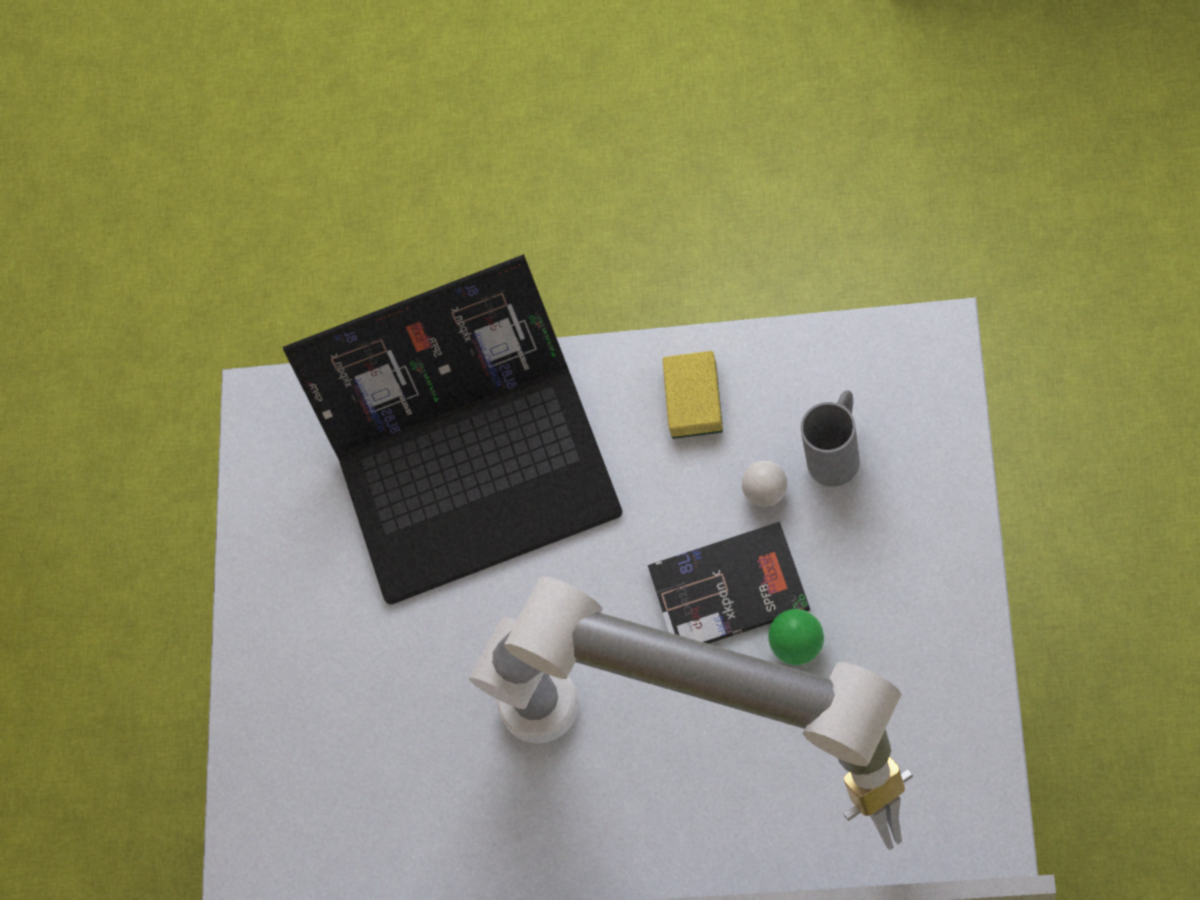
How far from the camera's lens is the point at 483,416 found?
2890 millimetres

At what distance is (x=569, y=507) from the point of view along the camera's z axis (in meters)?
2.825

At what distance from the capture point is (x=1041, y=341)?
11.647 feet

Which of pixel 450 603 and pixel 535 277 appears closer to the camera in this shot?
pixel 450 603

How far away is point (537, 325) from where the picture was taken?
2.838 meters

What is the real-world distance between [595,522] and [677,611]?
0.159 metres

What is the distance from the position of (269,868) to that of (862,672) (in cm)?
85.3

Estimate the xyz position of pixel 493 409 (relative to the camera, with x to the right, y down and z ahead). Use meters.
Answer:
(-0.137, -0.052, 2.892)

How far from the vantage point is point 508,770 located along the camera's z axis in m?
2.718

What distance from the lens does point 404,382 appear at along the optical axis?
284.5 centimetres

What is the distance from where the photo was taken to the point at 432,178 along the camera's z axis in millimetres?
3837

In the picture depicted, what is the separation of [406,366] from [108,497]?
105.1 cm

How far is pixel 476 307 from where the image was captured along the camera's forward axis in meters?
2.797

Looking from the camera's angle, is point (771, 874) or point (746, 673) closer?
point (746, 673)

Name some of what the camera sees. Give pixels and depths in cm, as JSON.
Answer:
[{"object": "book", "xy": [729, 585], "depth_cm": 275.3}, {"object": "laptop", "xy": [456, 429], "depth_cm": 288.9}]

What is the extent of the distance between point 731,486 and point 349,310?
114.7 centimetres

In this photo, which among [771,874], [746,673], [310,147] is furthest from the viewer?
[310,147]

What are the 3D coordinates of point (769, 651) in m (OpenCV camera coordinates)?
(0.205, 0.244, 2.725)
